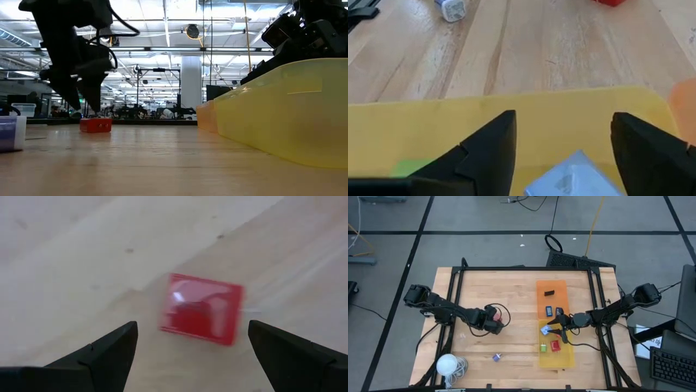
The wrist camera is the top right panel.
Q: By how much should the gripper move forward to bring its tips level with the light-blue block at (x=580, y=188)?
1: 98 millimeters
2: 32 millimeters
3: 173 millimeters
4: 56 millimeters
A: 2
Q: Looking through the wrist camera, do I go up or down to face the light-blue block at (x=580, y=188) head-on?
1: up
2: down
A: 2
Q: Must the jaws be moved left so they line up with the light-blue block at (x=580, y=188)?
1: No
2: Yes
A: 1
